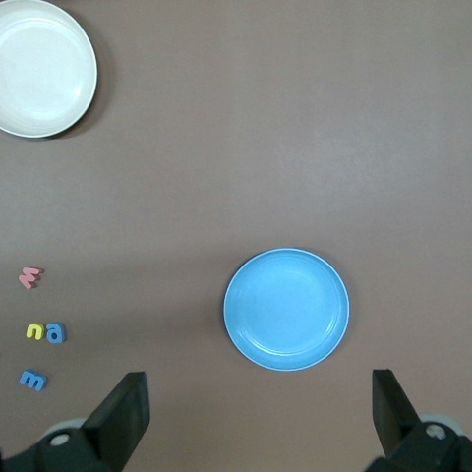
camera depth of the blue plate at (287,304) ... 61.3 centimetres.
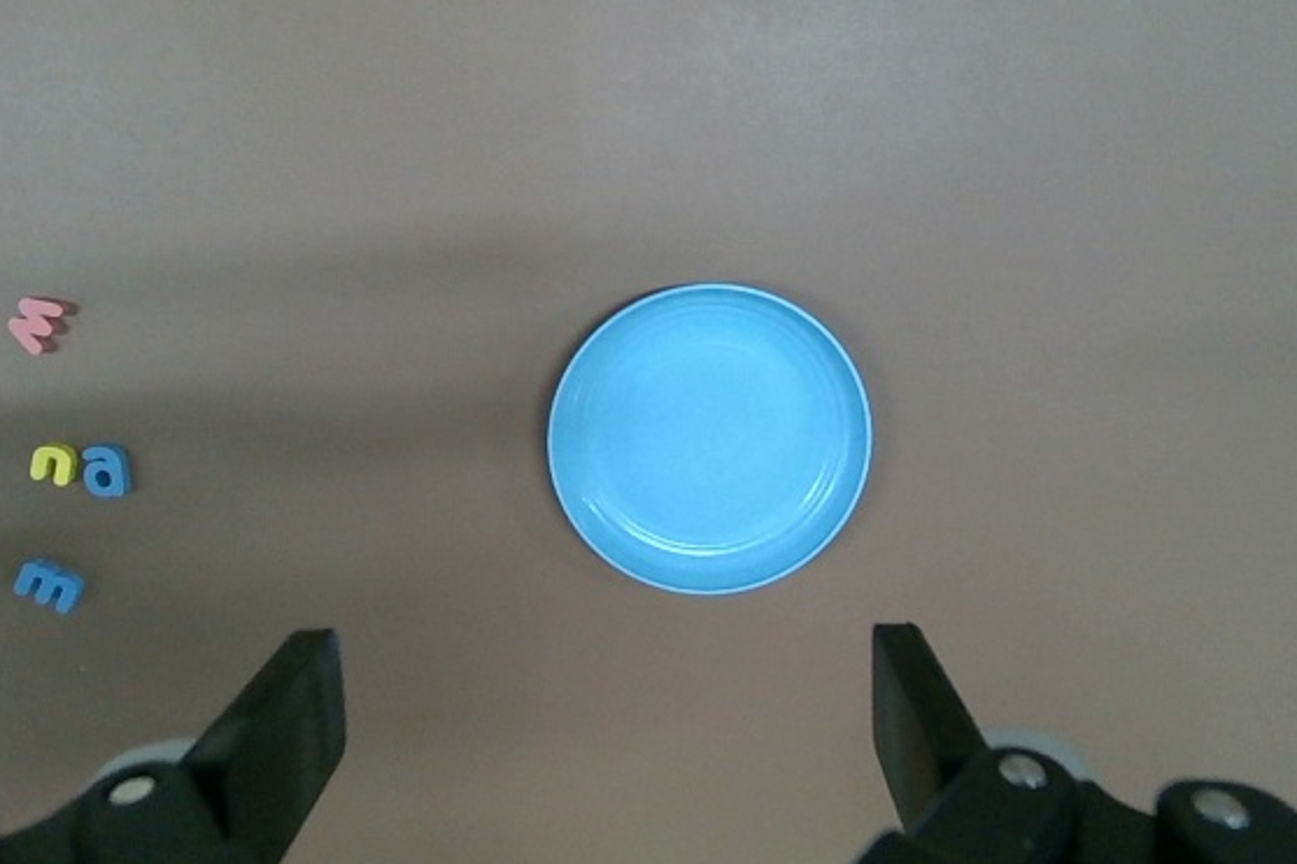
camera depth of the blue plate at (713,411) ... 56.2 centimetres.
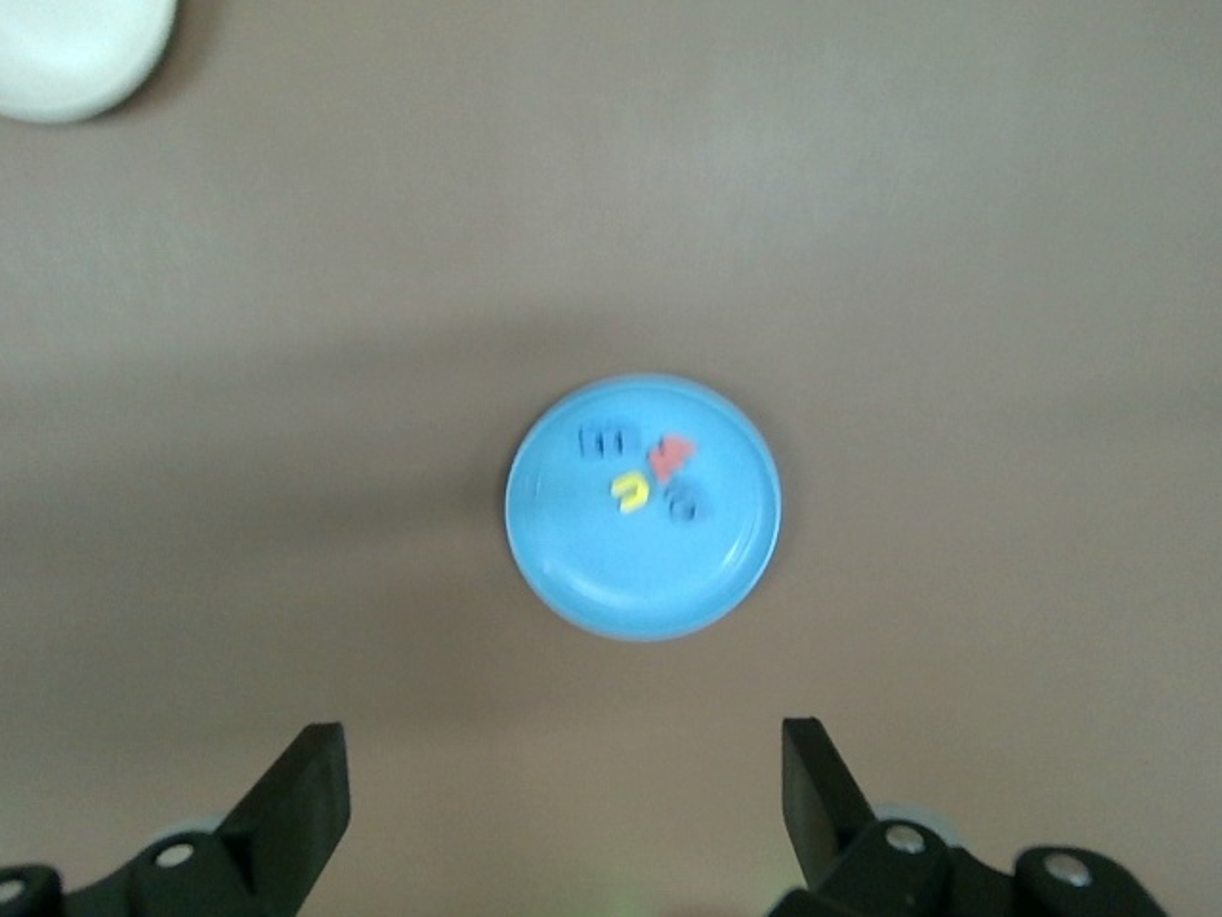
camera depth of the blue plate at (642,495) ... 54.3 centimetres.
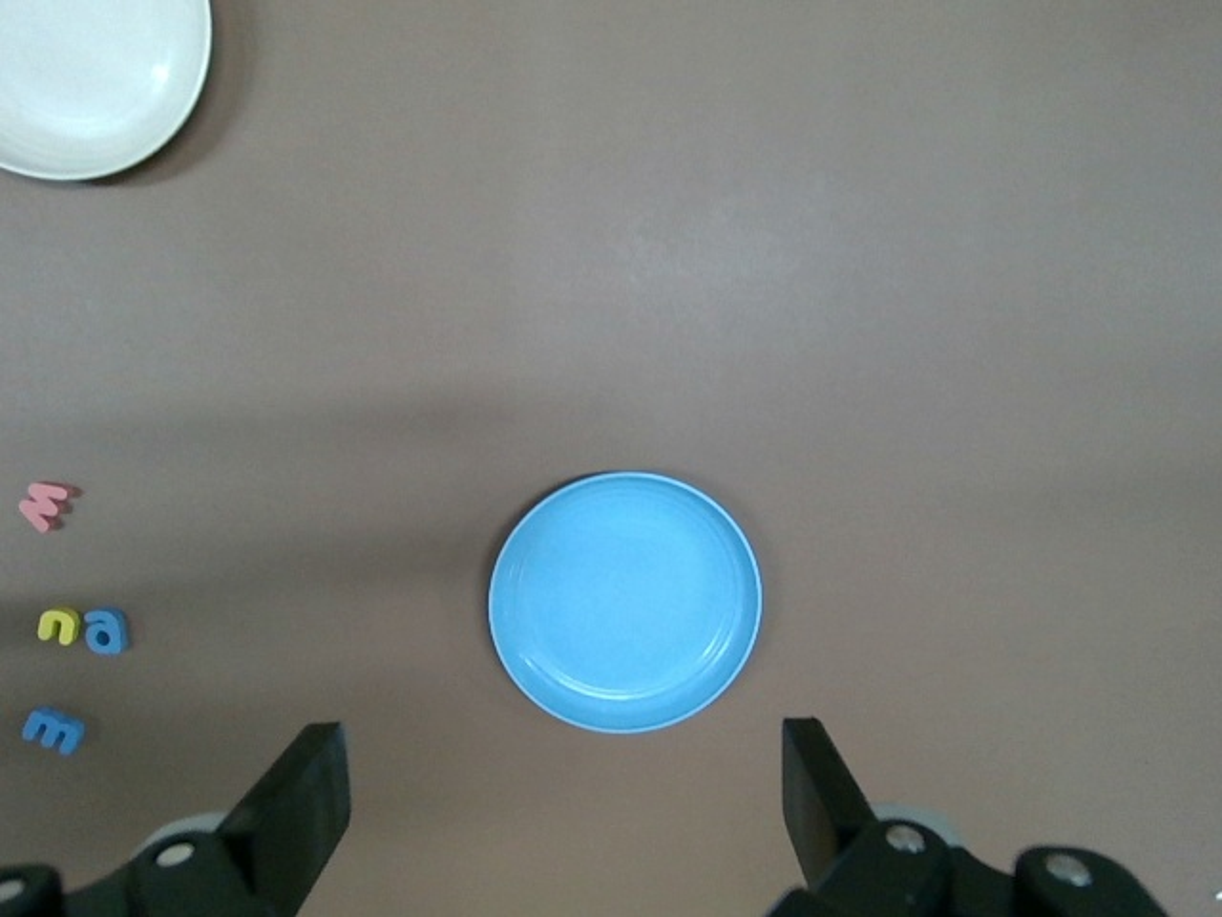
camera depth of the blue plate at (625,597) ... 54.8 centimetres.
